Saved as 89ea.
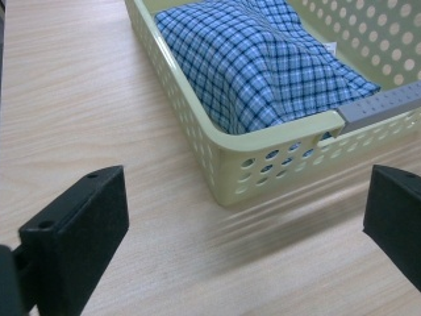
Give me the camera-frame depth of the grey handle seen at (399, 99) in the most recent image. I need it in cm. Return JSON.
{"answer_cm": 14.3}
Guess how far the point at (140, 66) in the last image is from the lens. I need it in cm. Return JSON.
{"answer_cm": 28.8}
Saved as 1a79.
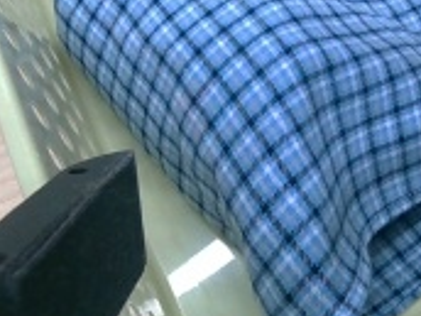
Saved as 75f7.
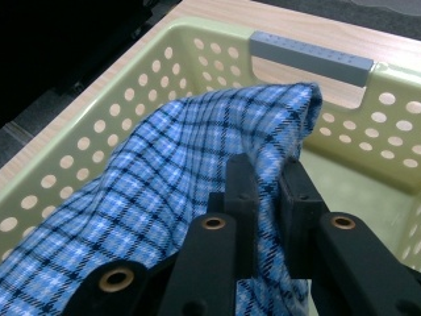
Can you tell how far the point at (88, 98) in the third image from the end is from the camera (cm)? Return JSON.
{"answer_cm": 26.2}
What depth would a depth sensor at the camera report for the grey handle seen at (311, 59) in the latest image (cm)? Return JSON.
{"answer_cm": 16.8}
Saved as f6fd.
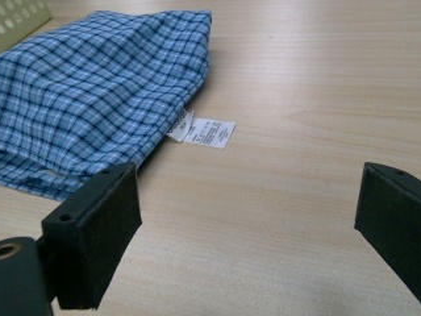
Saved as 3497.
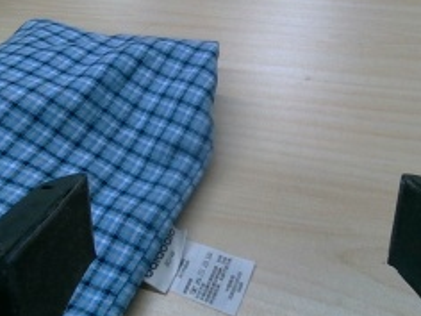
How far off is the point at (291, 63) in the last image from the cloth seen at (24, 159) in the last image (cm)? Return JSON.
{"answer_cm": 17.2}
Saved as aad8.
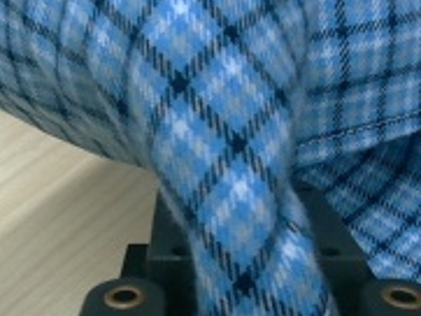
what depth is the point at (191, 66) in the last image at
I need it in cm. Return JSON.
{"answer_cm": 6.6}
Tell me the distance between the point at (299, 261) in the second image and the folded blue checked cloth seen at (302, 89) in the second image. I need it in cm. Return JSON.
{"answer_cm": 5.0}
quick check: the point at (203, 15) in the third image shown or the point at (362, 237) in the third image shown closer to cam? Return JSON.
{"answer": "point at (362, 237) in the third image shown"}
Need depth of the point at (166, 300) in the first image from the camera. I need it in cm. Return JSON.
{"answer_cm": 16.6}
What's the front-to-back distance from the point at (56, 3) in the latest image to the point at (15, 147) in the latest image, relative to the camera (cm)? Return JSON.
{"answer_cm": 19.2}
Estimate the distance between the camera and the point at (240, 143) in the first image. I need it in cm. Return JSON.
{"answer_cm": 12.6}
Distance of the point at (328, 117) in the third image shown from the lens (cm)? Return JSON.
{"answer_cm": 19.4}
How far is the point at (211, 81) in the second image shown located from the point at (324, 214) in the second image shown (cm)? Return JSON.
{"answer_cm": 5.4}
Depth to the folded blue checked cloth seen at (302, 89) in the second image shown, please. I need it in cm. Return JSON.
{"answer_cm": 15.6}
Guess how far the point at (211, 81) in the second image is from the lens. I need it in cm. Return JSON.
{"answer_cm": 16.7}
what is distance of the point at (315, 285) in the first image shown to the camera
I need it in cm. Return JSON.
{"answer_cm": 16.9}
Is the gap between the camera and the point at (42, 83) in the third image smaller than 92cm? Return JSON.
{"answer": false}
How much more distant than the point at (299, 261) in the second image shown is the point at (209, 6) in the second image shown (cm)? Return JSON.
{"answer_cm": 3.7}
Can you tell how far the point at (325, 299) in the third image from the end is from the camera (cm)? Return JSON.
{"answer_cm": 11.9}
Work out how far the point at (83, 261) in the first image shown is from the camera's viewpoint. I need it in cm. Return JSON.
{"answer_cm": 7.1}
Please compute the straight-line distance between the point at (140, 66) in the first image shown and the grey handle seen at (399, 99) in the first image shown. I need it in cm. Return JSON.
{"answer_cm": 23.0}
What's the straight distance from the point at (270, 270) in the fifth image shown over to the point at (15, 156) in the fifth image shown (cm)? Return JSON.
{"answer_cm": 12.3}
